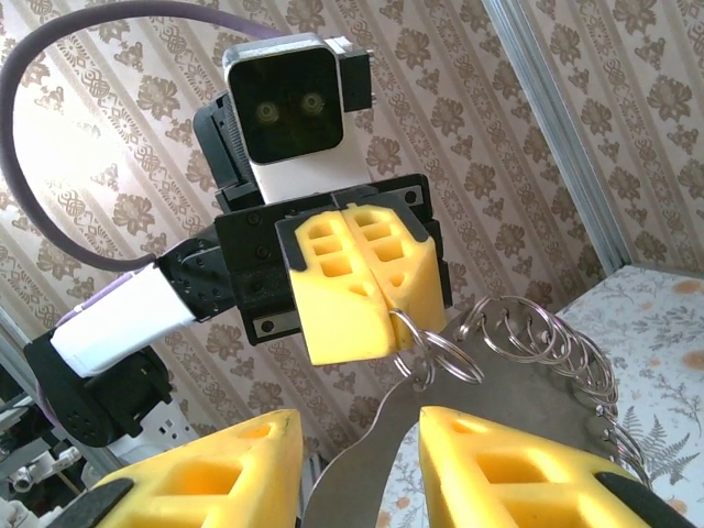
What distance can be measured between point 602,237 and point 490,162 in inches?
11.31

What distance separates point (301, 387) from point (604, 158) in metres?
0.709

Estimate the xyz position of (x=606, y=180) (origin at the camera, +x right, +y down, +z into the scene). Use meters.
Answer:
(0.482, -0.158, 0.816)

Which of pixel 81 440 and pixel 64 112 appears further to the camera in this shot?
pixel 64 112

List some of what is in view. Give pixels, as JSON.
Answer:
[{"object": "flat silvery tag", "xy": [370, 471]}]

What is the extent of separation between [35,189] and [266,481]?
81.4 cm

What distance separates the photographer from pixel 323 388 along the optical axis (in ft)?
2.713

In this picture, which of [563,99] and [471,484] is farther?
[563,99]

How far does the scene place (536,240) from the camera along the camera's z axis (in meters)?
0.868

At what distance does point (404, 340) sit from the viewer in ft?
0.412

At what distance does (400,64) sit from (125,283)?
0.626 metres

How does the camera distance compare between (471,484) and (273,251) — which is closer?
(471,484)

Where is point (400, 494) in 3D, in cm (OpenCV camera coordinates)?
(6.8, 34.3, 63.4)

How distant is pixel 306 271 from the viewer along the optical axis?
14.2cm

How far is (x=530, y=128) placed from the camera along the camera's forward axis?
829mm

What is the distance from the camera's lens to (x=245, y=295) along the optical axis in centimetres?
19.5

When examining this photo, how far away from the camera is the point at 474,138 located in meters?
0.813

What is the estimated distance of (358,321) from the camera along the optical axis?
12.9 cm
